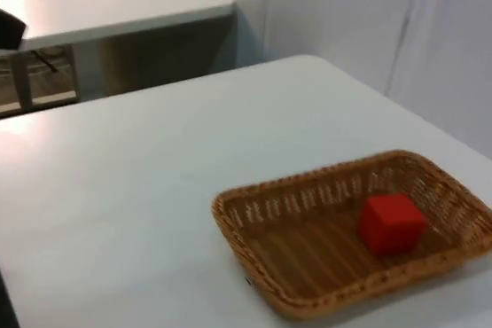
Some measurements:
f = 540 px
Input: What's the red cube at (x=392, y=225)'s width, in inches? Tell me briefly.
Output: The red cube at (x=392, y=225): about 2.9 inches.
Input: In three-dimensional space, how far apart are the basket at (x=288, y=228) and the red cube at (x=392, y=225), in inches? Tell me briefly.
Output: 4.8 inches or so.
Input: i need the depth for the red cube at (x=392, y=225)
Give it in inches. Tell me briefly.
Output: I'd say 23.1 inches.
